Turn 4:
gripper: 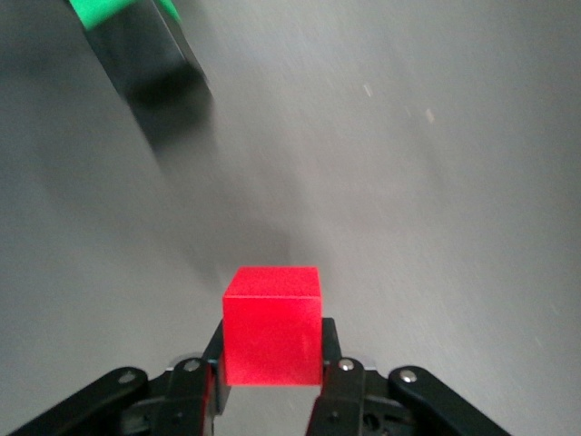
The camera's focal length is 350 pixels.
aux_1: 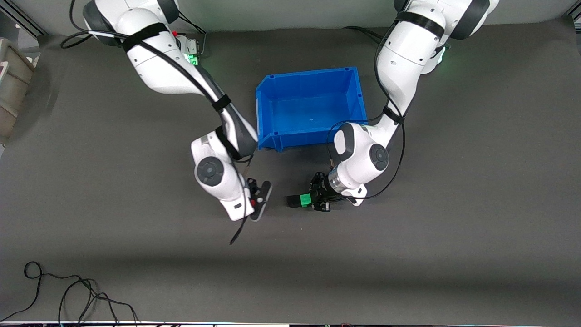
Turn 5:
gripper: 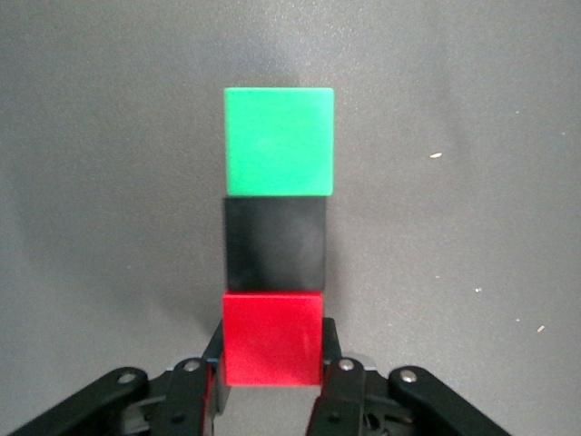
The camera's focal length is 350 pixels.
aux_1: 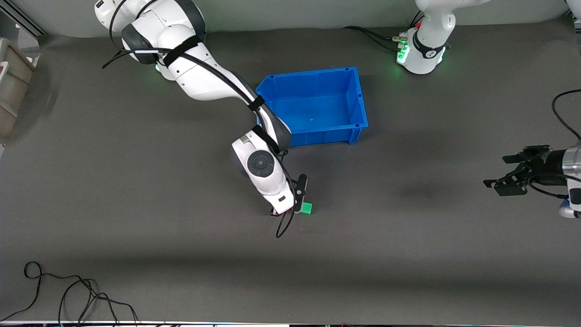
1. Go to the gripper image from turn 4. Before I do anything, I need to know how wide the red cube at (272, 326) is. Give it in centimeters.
3.6 cm
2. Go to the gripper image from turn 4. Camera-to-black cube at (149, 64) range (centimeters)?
14.2 cm
